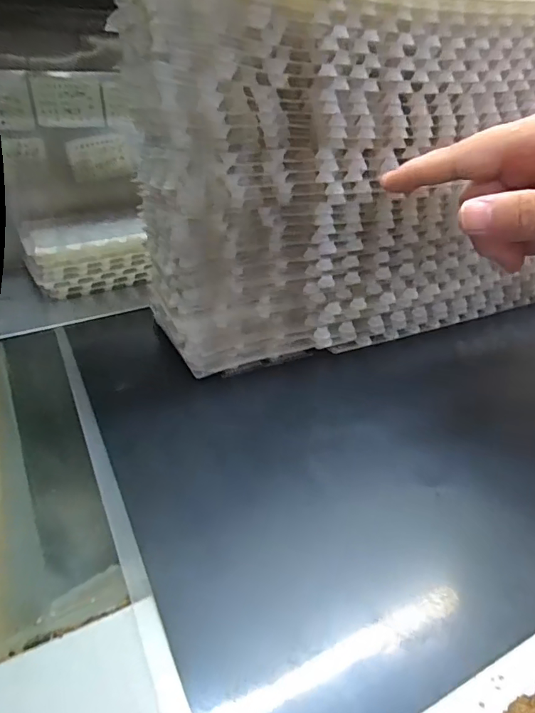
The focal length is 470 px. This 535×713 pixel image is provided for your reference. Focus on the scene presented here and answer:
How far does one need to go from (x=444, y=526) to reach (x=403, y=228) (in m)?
0.186

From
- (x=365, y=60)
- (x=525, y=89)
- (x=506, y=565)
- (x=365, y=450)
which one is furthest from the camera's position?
(x=525, y=89)

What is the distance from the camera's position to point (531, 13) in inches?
11.12

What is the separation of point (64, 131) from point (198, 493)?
0.404m

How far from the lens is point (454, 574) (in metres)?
0.167

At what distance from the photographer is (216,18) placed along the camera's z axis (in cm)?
21.2

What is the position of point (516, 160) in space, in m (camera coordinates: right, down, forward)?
(0.119, -0.094, 0.226)

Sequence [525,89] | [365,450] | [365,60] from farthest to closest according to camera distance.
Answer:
1. [525,89]
2. [365,60]
3. [365,450]

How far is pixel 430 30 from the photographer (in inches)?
10.22

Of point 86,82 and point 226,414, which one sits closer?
point 226,414

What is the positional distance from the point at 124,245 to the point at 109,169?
133 mm

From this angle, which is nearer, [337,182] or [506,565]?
[506,565]

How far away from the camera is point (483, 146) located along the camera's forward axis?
0.227 metres

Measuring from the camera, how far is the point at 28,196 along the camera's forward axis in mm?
472

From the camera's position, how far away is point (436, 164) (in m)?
0.241

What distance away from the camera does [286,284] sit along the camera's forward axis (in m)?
0.291

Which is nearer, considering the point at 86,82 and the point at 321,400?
the point at 321,400

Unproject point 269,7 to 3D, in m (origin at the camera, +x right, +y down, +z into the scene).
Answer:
(0.001, -0.165, 0.223)

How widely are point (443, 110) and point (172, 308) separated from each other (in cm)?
19.9

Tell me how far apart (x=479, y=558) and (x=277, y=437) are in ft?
0.321

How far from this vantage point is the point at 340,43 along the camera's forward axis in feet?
0.771

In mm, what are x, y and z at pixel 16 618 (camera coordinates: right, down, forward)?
(-83, 87, 157)

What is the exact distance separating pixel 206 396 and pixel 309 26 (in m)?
0.195
